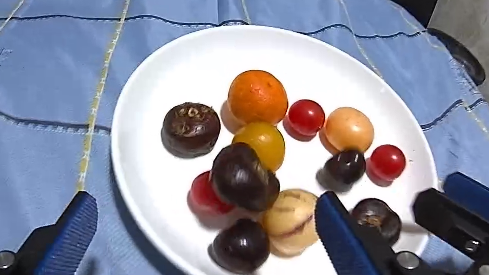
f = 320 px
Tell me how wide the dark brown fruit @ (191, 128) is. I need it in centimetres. Best guess: 4.1 cm.
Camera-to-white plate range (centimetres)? Somewhere near 27.2 cm.
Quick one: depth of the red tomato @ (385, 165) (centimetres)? Maybe 21.6 cm.
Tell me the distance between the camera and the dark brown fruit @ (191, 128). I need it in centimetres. The camera is 21.6 cm from the dark brown fruit @ (191, 128).
